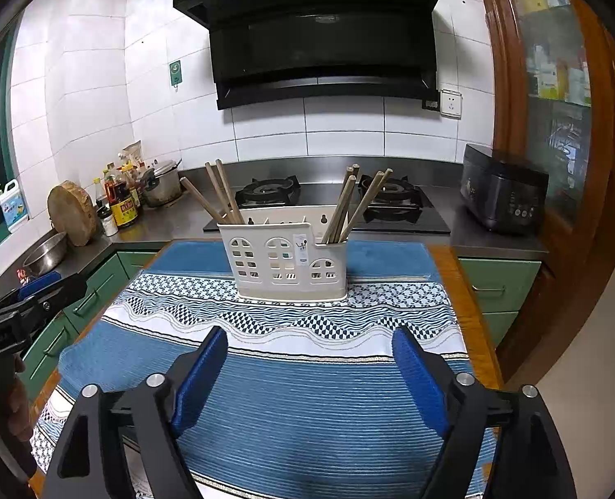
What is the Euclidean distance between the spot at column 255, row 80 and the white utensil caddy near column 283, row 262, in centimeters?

I get 88.5 cm.

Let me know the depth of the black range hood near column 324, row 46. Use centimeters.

Roughly 71.6 cm from the viewpoint.

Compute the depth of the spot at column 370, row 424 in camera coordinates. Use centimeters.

22.5 cm or so.

